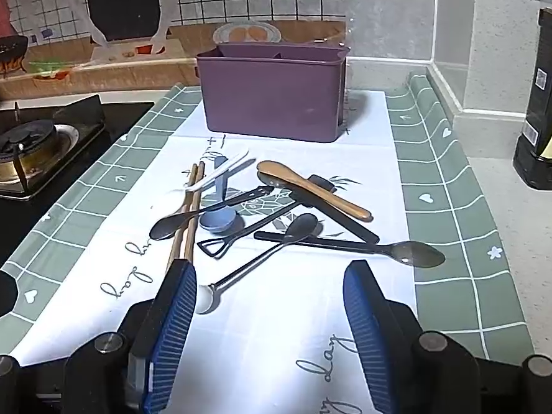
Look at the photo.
1. Tell me how wide the purple container is. In inches, please. Just the number.
7.3
2. How far away from the viewer does the wooden spoon at pixel (276, 171) sit (inches)? Just the number.
16.4
3. How far apart are the metal spoon at pixel (303, 227) and the purple container at pixel (258, 89) in real space, point to point (inches)? Just the number.
8.0
4. Looking at this photo, what's the depth of the purple container (inches)? Just the number.
18.4
